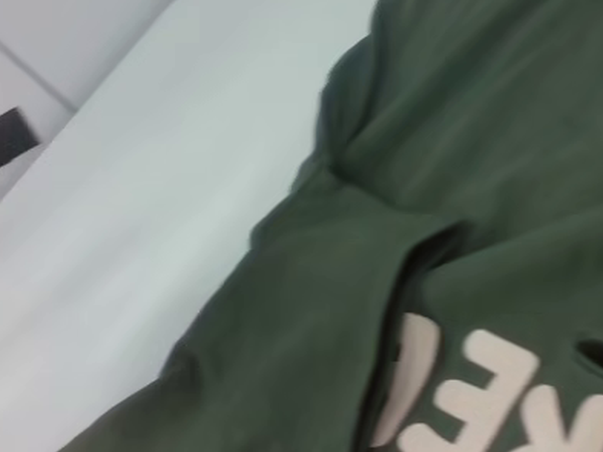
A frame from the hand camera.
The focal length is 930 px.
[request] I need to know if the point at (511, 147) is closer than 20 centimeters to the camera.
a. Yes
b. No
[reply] b. No
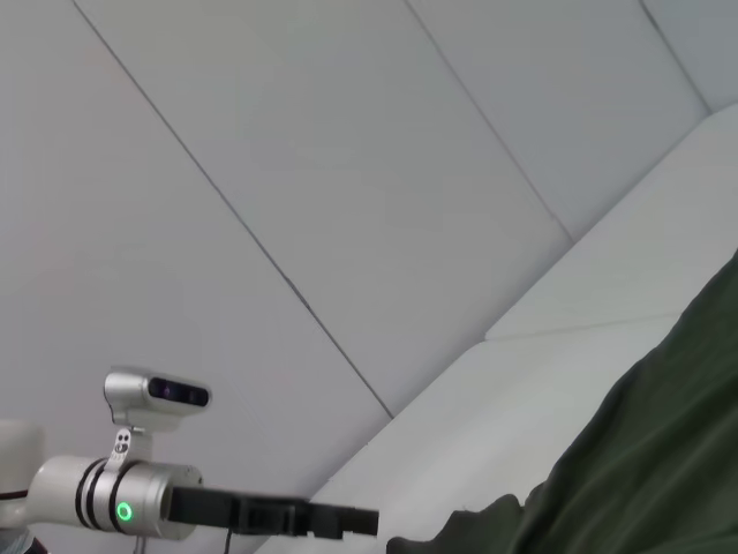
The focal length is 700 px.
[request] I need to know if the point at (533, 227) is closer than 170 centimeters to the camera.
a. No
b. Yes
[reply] b. Yes
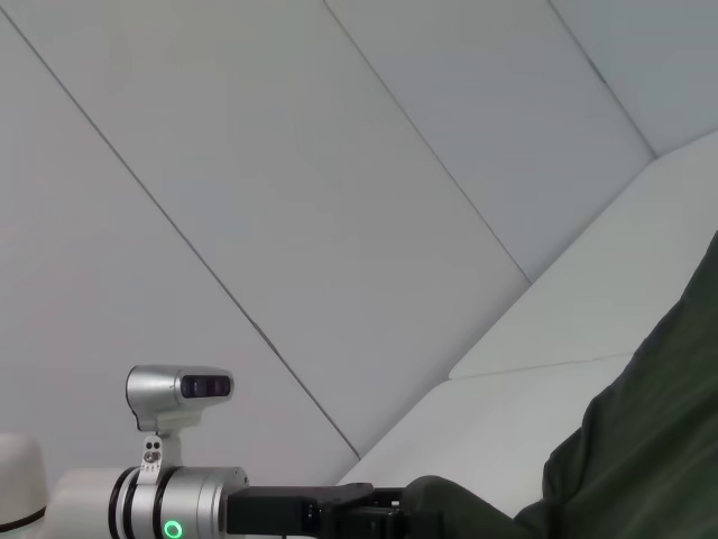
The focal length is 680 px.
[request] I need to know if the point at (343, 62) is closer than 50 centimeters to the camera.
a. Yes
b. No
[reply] b. No
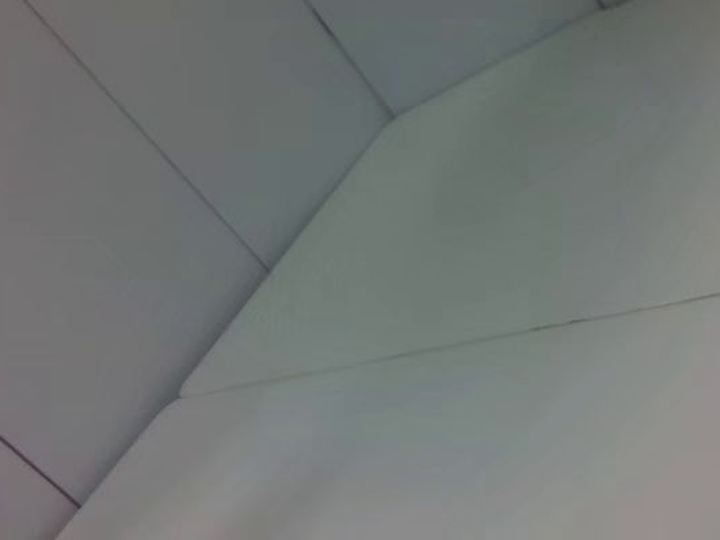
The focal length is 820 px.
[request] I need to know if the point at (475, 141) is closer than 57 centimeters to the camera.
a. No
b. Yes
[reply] a. No
